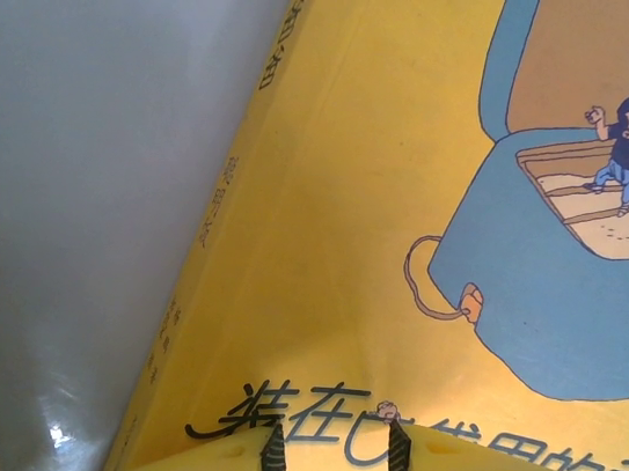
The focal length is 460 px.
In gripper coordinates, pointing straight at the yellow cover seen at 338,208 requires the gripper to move up.
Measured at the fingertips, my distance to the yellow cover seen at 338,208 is 4.9 centimetres.
